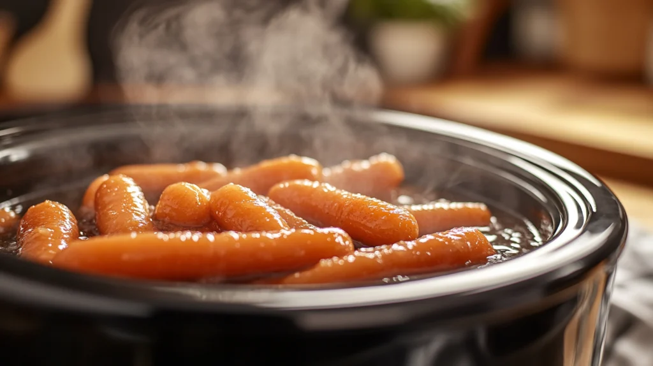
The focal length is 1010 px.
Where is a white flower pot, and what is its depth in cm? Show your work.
Pixel: (409, 50)
Opposite edges: (370, 44), (447, 56)
Span in the image = √((447 - 370)² + (56 - 44)²) = 78 px
Actual span ≈ 11.0 cm
Depth = focal length · actual span / span in the image = 1010 · 11.0 / 78 = 142.4 cm
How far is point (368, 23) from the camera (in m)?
1.41
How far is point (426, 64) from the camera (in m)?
1.42
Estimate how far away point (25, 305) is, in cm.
53.4
